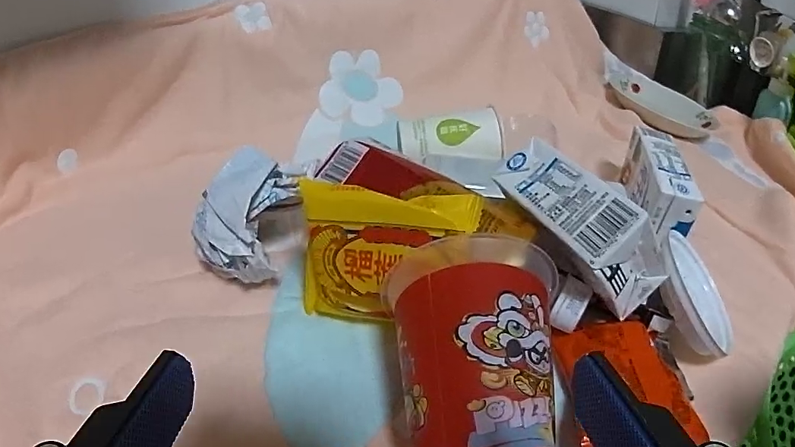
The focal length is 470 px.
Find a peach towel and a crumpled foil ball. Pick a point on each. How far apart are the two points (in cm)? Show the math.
Peach towel: at (91, 205), depth ≈ 34.9 cm
Crumpled foil ball: at (239, 220), depth ≈ 25.0 cm
Difference in the image plane ≈ 17.4 cm
Depth difference = 34.9 − 25.0 = 9.9 cm
Total distance = √(difference in the image plane² + depth difference²) = √(17.4² + 9.9²) = 20.0 cm
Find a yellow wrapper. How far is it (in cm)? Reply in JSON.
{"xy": [372, 243], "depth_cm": 24.1}
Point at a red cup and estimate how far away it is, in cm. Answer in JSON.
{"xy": [474, 379], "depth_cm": 17.2}
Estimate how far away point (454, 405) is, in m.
0.169
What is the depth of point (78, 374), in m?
0.221
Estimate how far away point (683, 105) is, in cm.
61.4
